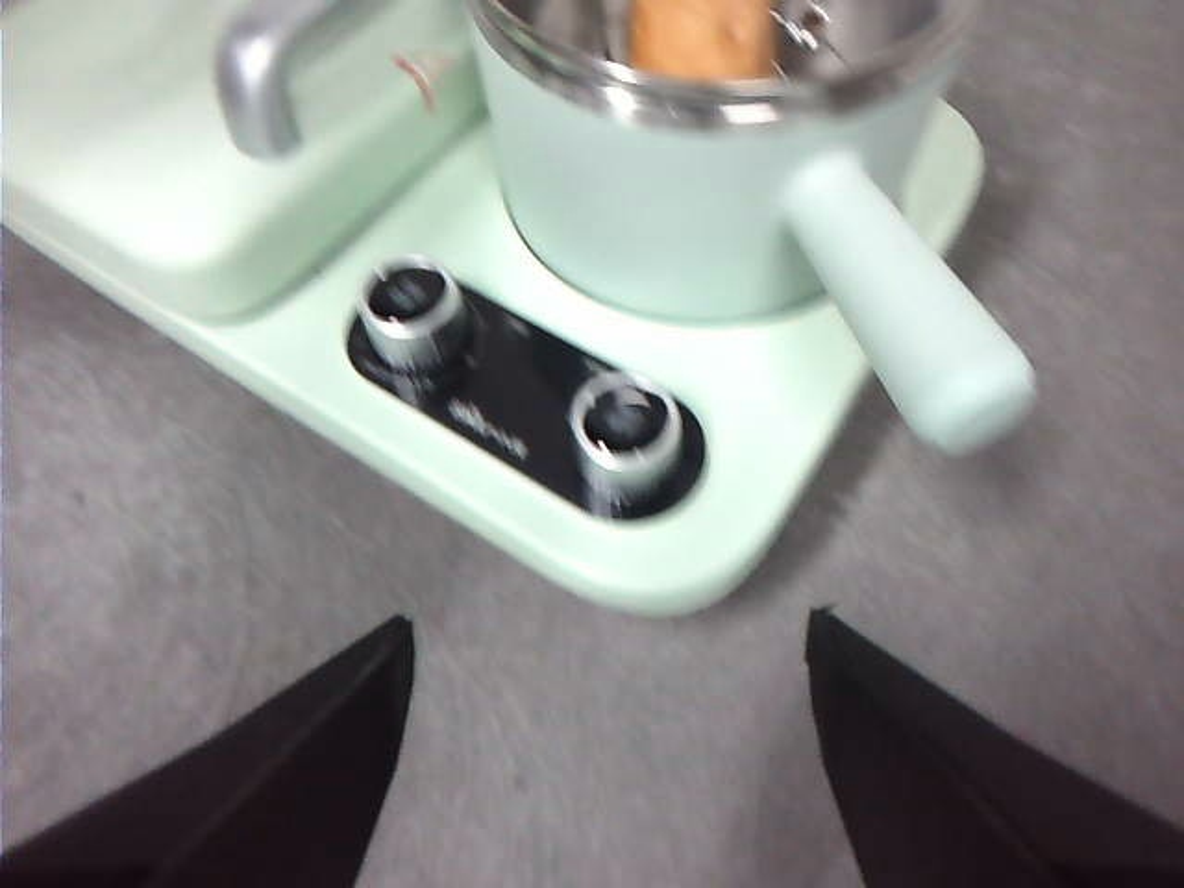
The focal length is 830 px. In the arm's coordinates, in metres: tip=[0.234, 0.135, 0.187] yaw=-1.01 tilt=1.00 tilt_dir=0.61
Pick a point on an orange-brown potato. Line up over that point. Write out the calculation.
Orange-brown potato: at (679, 37)
Where the gripper would land: (642, 853)
Gap right in the picture: about 0.019 m
Gap up in the picture: about 0.204 m
Picture right, in the arm's axes = (cos(yaw), sin(yaw)) = (cos(-1.01), sin(-1.01)) = (0.532, -0.847)
Picture up, in the arm's axes = (-sin(yaw), cos(yaw)) = (0.847, 0.532)
Move = gap right * picture right + gap up * picture up = 0.019 * (0.532, -0.847) + 0.204 * (0.847, 0.532) = (0.183, 0.092) m
Goal = tip + move = (0.234, 0.135) + (0.183, 0.092) = (0.417, 0.227) m
Distance to move = sqrt(0.183^2 + 0.092^2) = 0.205 m
Lined up to begin with (within 0.02 m)? 0.205 >= 0.02, so no
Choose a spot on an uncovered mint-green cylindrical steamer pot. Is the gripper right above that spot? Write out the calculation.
Uncovered mint-green cylindrical steamer pot: at (689, 202)
Where the gripper would land: (642, 853)
Gap right in the picture: about 0.020 m
Gap up in the picture: about 0.152 m
Picture right, in the arm's axes = (cos(yaw), sin(yaw)) = (cos(-1.01), sin(-1.01)) = (0.532, -0.847)
Picture up, in the arm's axes = (-sin(yaw), cos(yaw)) = (0.847, 0.532)
Move = gap right * picture right + gap up * picture up = 0.020 * (0.532, -0.847) + 0.152 * (0.847, 0.532) = (0.139, 0.064) m
Goal = tip + move = (0.234, 0.135) + (0.139, 0.064) = (0.373, 0.199) m
Distance to move = sqrt(0.139^2 + 0.064^2) = 0.153 m
Lined up (within 0.02 m)? 0.153 >= 0.02, so no
